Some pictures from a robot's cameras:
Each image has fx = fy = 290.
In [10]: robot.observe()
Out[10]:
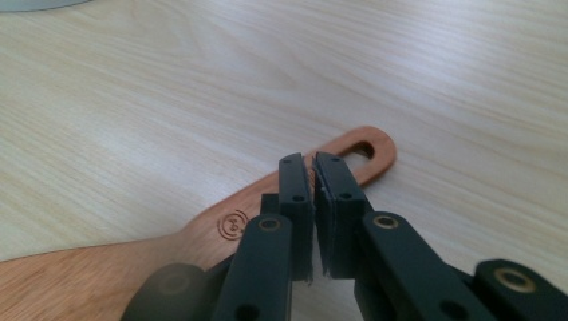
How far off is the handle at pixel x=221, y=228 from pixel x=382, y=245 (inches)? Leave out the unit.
2.0

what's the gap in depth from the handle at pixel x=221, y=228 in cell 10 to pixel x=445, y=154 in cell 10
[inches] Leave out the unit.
1.7

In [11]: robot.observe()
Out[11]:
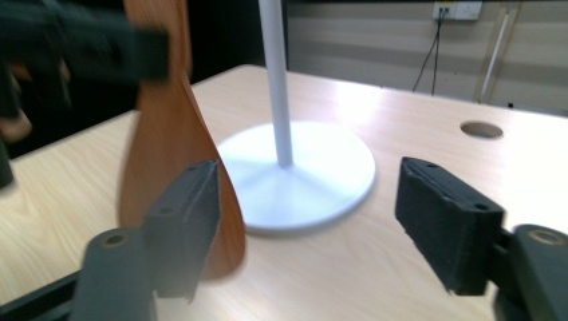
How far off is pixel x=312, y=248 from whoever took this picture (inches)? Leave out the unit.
10.3

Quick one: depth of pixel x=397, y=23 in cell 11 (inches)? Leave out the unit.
53.2

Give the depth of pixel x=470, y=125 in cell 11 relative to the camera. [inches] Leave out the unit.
15.9

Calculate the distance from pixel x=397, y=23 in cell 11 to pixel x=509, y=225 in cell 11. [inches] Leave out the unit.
52.7

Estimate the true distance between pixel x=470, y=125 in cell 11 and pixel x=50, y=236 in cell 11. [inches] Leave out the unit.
21.1

